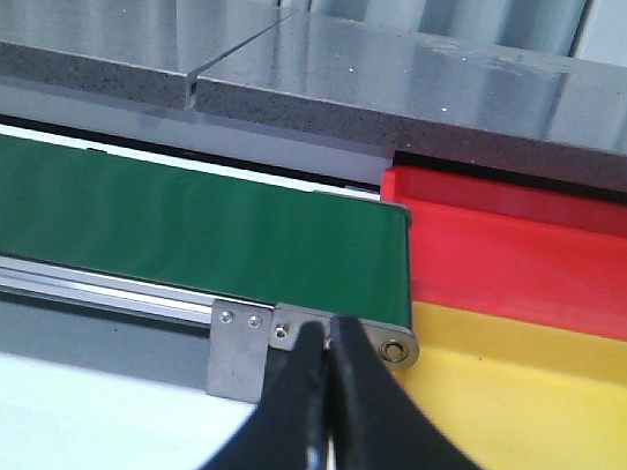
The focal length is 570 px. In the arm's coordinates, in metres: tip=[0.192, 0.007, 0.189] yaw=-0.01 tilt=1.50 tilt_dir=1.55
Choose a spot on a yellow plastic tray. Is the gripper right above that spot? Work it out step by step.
Yellow plastic tray: pixel (561, 405)
Spot straight below the gripper: below the image
Gap right in the image ≈ 0.167 m
Gap up in the image ≈ 0.192 m
Image right, in the arm's axes = (cos(yaw), sin(yaw)) = (cos(-0.01), sin(-0.01)) = (1.000, -0.010)
Image up, in the arm's axes = (-sin(yaw), cos(yaw)) = (0.010, 1.000)
Move = gap right × image right + gap up × image up = 0.167 × (1.000, -0.010) + 0.192 × (0.010, 1.000) = (0.169, 0.190) m
New position = tip + move = (0.192, 0.007) + (0.169, 0.190) = (0.361, 0.197) m
Length of the move = √(0.169² + 0.190²) = 0.254 m
Lined up (within 0.02 m)? 0.254 ≥ 0.02, so no
